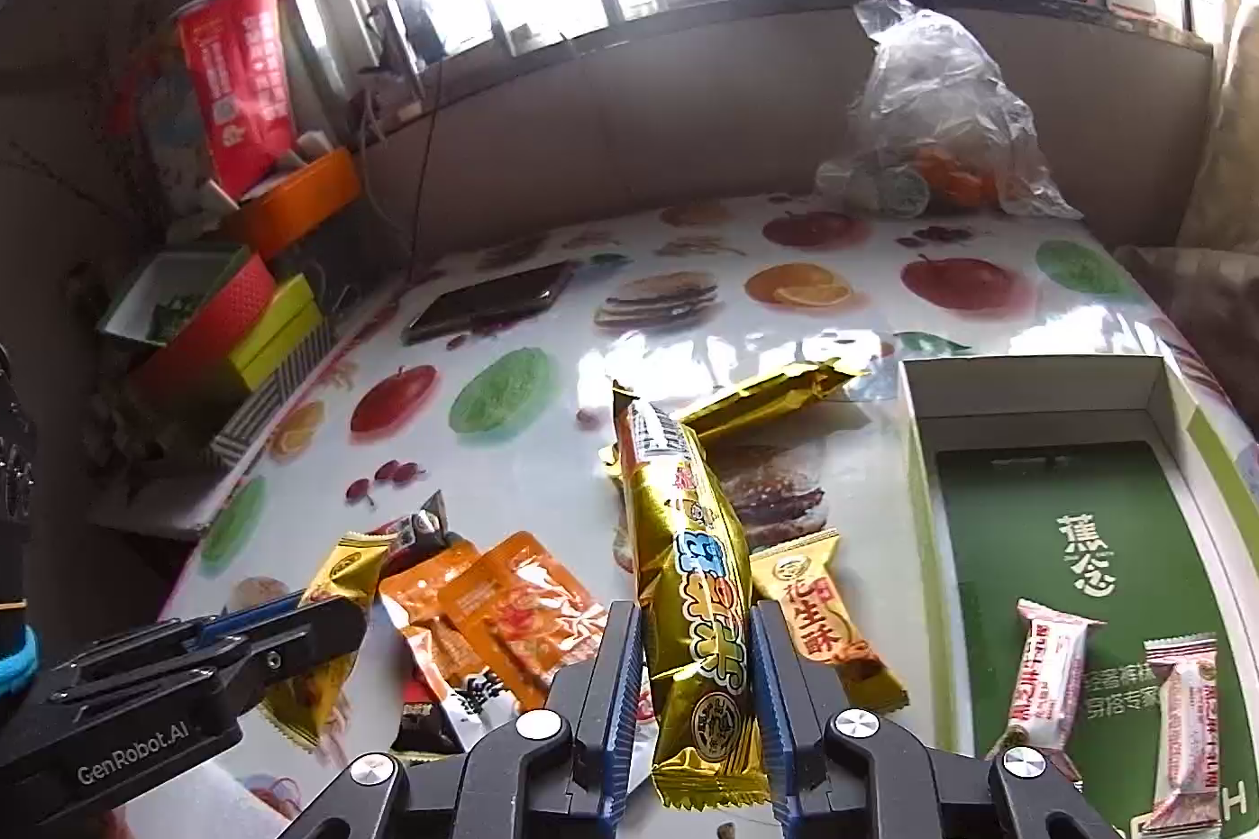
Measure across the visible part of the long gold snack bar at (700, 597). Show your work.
Real size ≈ 2.6 cm
Opposite edges: (639, 604), (752, 593)
Apparent size = √((752 − 639)² + (604 − 593)²) = 114 px
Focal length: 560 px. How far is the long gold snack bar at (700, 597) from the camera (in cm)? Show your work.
Distance = focal length × real size / apparent size = 560 × 2.6 / 114 = 12.8 cm
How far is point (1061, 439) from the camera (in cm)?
22.2
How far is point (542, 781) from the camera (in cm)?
7.0
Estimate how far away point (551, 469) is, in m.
0.29
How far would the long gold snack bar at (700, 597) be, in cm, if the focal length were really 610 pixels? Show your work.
Distance = focal length × real size / apparent size = 610 × 2.6 / 114 = 13.9 cm
